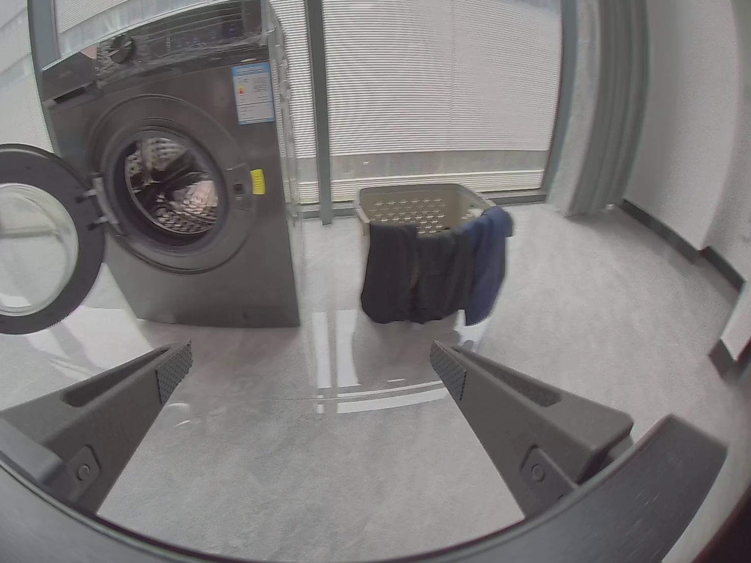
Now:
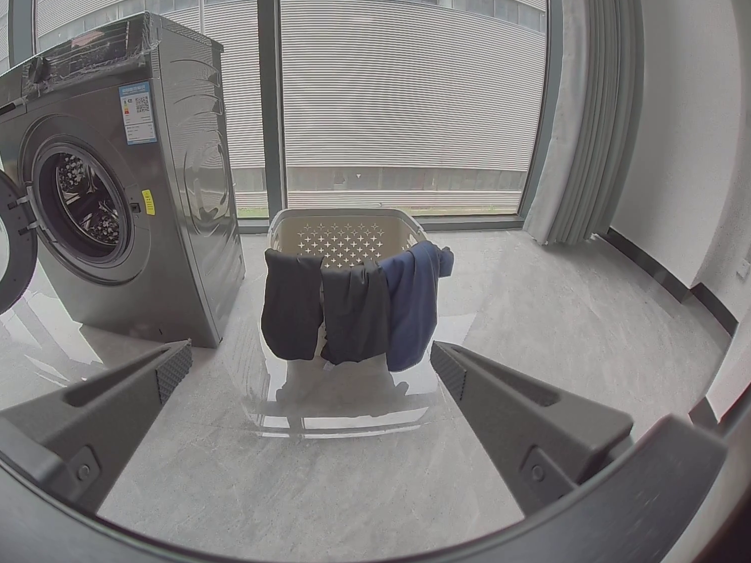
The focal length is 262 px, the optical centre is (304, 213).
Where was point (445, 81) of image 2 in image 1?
[473, 67]
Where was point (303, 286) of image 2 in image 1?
[404, 251]
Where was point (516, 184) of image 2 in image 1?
[536, 161]
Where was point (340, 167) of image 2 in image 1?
[381, 150]
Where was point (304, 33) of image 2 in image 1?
[345, 23]
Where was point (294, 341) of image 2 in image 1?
[394, 304]
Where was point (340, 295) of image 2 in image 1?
[433, 257]
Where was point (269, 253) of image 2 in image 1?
[372, 223]
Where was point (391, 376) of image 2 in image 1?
[464, 332]
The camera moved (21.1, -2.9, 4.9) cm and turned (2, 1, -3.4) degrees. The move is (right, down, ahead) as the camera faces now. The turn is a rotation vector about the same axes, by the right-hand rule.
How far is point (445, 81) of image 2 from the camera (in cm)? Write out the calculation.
Match in image 1: (473, 67)
Lens distortion: too large to triangulate
Estimated depth ≈ 107.2 cm
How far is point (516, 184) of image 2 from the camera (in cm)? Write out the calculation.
Match in image 1: (536, 161)
Lens distortion: too large to triangulate
Estimated depth ≈ 128.2 cm
